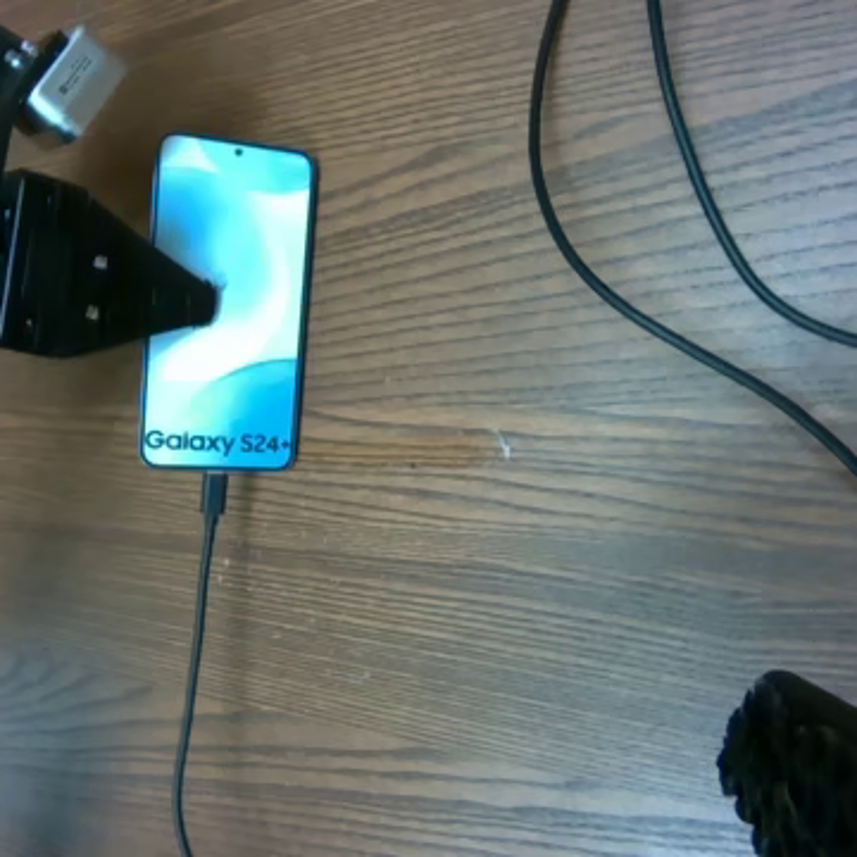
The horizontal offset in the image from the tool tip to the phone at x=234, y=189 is 0.07 m to the left.
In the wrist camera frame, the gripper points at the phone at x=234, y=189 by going up.
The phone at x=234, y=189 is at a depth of 0.38 m.
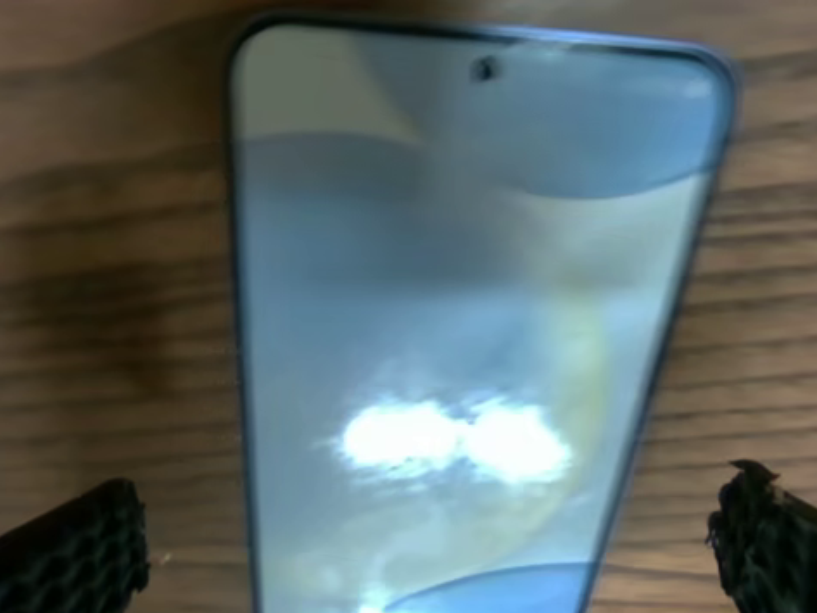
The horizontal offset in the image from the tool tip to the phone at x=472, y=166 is 0.01 m to the right.
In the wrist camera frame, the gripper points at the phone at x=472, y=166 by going up.
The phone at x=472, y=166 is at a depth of 0.09 m.
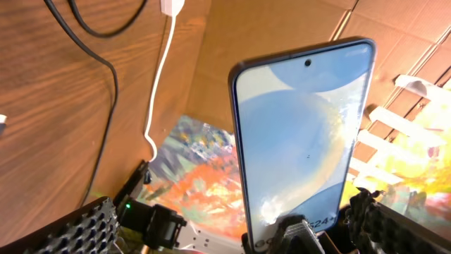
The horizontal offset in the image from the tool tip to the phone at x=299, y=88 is 0.04 m to the right.
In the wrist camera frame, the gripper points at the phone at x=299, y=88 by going up.
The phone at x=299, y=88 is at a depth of 0.11 m.
